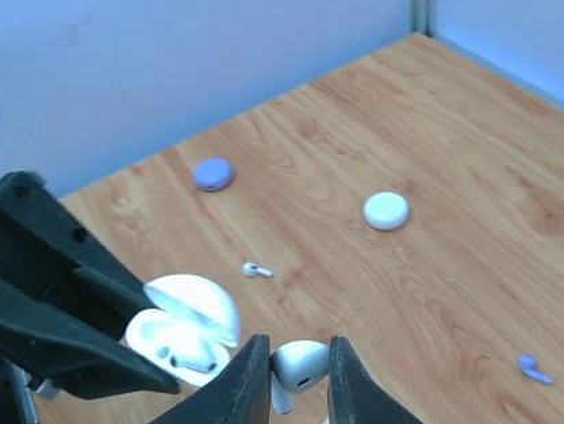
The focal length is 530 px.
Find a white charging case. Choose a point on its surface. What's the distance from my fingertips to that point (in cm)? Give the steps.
Where the fingertips would meet: at (300, 350), depth ≈ 14.9 cm
White charging case: at (196, 310), depth ≈ 21.7 cm
Ahead = object depth - fingertip depth = 21.7 - 14.9 = 6.8 cm
Right of the fingertips ≈ -4.6 cm
Down from the fingertips ≈ -0.7 cm
Total distance = √(ahead² + right² + down²) = √(6.8² + (-4.6)² + (-0.7)²) = 8.2 cm
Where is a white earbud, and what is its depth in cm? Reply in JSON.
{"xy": [298, 365], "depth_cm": 14.1}
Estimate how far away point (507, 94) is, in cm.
71.9
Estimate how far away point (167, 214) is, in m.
0.66
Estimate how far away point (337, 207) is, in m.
0.62
